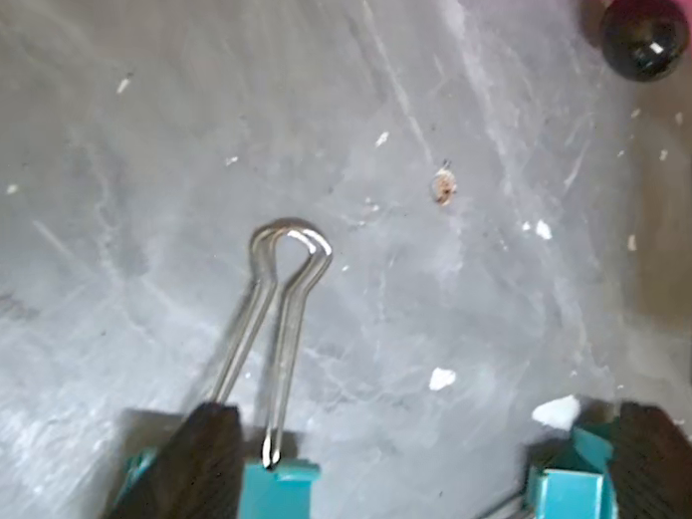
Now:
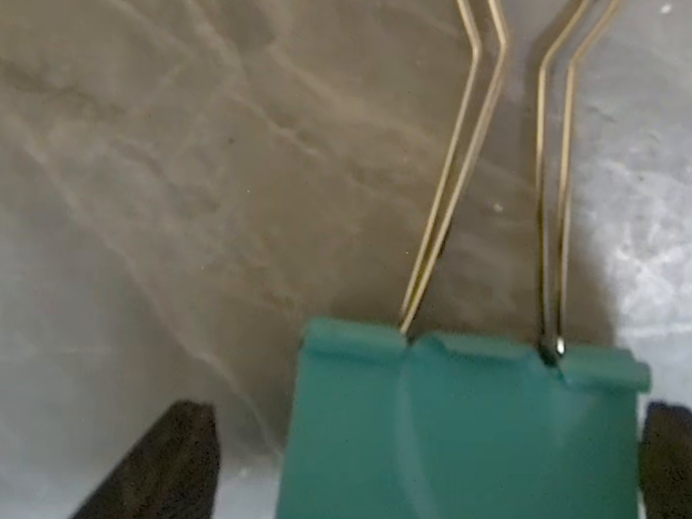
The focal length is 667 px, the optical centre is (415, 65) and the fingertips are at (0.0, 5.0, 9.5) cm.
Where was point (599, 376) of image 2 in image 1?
[294, 473]
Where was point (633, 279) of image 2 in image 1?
[312, 417]
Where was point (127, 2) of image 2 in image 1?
[63, 244]
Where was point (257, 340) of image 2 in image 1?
[80, 475]
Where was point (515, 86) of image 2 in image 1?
[272, 306]
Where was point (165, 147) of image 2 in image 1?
[58, 337]
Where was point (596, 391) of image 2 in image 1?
[293, 483]
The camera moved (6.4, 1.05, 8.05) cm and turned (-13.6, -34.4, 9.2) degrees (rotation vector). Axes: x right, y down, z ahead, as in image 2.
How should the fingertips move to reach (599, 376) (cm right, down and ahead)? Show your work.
Same point in image 1: (294, 473)
Lens distortion: small
With the camera's turn undone = (294, 473) rotated by (13.6, 34.4, -9.2) degrees = (761, 287)
Disparity in x = 761 - 599 = 162 px
Pixels from centre = 761 - 415 = 346 px
Depth = (focal length * move right - pixels from centre * move ahead) / disparity = (667 * 6.4 - 346 * 8.05) / 162 = (4268.8 - 2785.3) / 162 = 1483.5 / 162 = 9.2 cm
Right of the camera ~ 2.5 cm
Down from the camera ~ 4.0 cm
From the fingertips = (right, down, depth) - fingertips = (2.5, 4.0, 9.2) - (0.0, 5.0, 9.5) = (2.5, -1.0, -0.3) cm
Is that point where the fingertips would close? maybe
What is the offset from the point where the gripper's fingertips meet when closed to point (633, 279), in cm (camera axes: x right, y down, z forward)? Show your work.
Same point in image 1: (312, 417)
Lens distortion: small
With the camera's turn undone = (312, 417) rotated by (13.6, 34.4, -9.2) degrees = (774, 237)
Disparity in x = 774 - 633 = 141 px
Pixels from centre = 774 - 415 = 359 px
Depth = (focal length * move right - pixels from centre * move ahead) / disparity = (667 * 6.4 - 359 * 8.05) / 141 = (4268.8 - 2889.95) / 141 = 1378.85 / 141 = 9.8 cm
Right of the camera ~ 3.2 cm
Down from the camera ~ 2.9 cm
From the fingertips = (right, down, depth) - fingertips = (3.2, 2.9, 9.8) - (0.0, 5.0, 9.5) = (3.2, -2.1, 0.3) cm
Is that point where the fingertips would close? maybe
